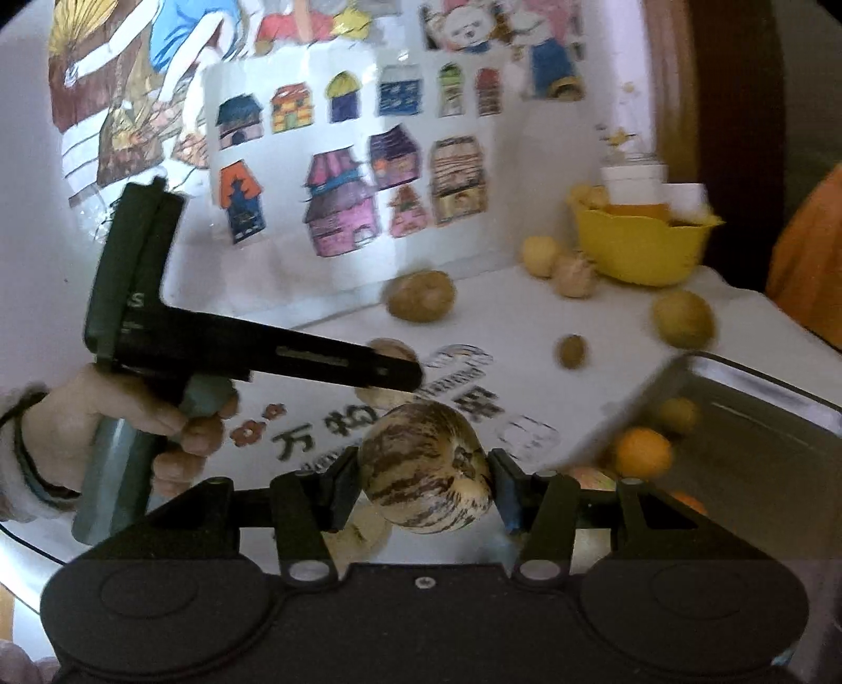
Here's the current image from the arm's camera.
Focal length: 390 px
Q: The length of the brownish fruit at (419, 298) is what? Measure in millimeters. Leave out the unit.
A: 74
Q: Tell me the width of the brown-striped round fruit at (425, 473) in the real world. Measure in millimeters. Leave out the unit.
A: 40
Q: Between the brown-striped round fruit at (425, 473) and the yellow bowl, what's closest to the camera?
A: brown-striped round fruit
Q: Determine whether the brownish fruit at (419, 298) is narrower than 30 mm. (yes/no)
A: No.
